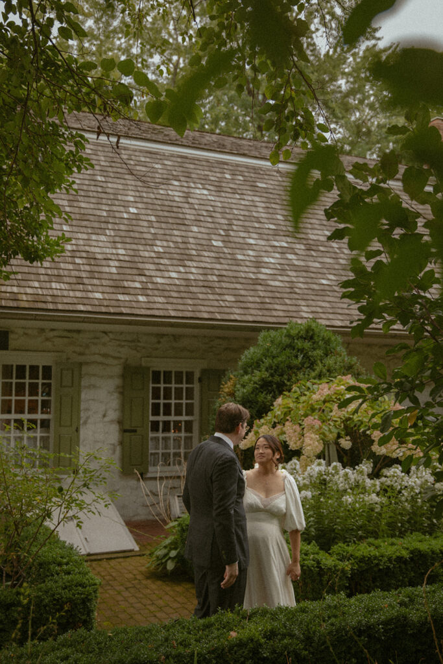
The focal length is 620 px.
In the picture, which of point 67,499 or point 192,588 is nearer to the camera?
point 67,499

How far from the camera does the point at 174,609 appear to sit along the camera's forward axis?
20.6 ft

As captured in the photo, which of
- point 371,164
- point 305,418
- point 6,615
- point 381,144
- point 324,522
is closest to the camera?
point 381,144

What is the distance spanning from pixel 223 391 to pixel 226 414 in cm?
514

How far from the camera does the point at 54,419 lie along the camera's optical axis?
988cm

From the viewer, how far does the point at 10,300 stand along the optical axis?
9.12m

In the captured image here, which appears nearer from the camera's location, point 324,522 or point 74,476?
point 74,476

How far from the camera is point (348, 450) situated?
8094 mm

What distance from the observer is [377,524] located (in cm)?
630

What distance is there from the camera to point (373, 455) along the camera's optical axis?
8383 mm

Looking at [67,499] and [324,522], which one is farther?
[324,522]

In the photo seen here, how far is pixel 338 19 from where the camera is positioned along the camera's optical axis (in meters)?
0.81

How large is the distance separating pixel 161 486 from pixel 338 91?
10.1 m

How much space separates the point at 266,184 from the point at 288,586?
10801mm

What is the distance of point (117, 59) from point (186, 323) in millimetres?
6630

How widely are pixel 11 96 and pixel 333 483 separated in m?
4.75

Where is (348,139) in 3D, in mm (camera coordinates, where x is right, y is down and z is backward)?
(313, -476, -1533)

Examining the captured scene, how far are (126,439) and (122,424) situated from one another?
0.82ft

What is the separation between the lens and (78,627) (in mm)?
4707

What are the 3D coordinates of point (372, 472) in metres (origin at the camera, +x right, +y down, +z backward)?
(1.89, 1.76, -7.80)

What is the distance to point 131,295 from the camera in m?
10.1

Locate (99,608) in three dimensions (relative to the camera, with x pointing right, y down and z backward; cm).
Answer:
(-123, 279, -627)

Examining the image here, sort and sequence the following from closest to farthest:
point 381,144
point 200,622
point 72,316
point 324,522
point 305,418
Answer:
point 381,144, point 200,622, point 324,522, point 305,418, point 72,316
